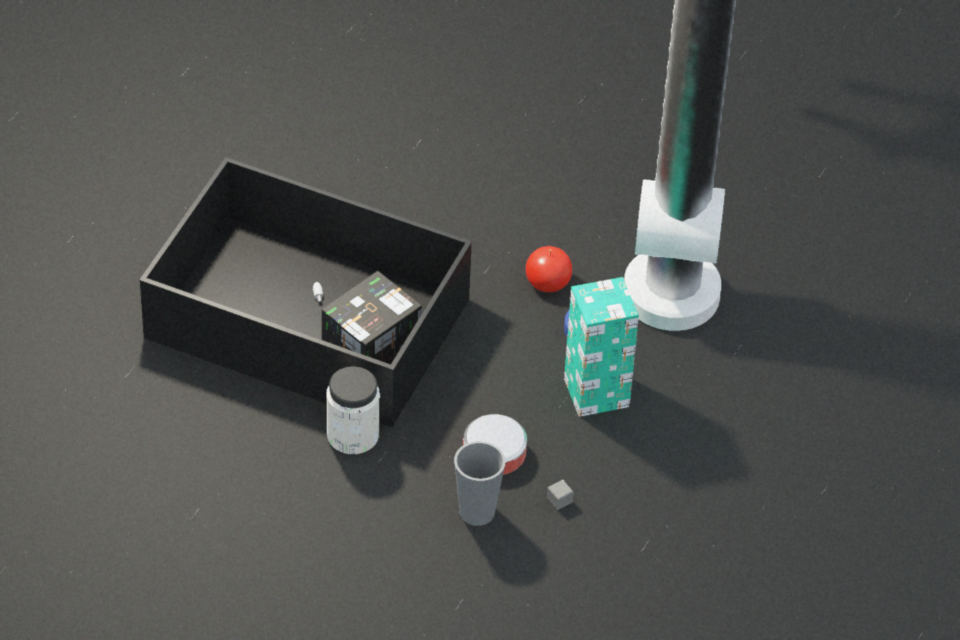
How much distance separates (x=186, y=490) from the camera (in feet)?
13.996

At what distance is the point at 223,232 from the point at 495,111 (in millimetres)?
471

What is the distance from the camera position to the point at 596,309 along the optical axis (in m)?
4.251

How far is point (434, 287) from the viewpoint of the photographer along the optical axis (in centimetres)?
451.5

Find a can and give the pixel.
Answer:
(500,437)

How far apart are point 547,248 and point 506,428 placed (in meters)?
0.320

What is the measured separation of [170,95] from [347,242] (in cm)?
42.9

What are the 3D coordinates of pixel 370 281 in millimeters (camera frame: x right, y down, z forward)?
(-152, -53, 4430)

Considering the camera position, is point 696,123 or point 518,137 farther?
point 518,137

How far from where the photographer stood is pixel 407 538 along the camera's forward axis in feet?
13.858

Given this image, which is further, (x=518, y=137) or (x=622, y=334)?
(x=518, y=137)

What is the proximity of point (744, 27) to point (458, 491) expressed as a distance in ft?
3.490

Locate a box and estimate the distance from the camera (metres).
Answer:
(601,346), 4.275 metres

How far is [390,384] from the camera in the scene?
4286mm

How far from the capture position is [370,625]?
412.7 centimetres

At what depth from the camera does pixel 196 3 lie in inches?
193.04

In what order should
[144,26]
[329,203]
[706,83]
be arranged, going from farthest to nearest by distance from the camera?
[144,26], [329,203], [706,83]

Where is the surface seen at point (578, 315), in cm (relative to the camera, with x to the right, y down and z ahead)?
(13.1, -0.6, 426.9)

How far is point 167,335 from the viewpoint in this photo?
14.491ft
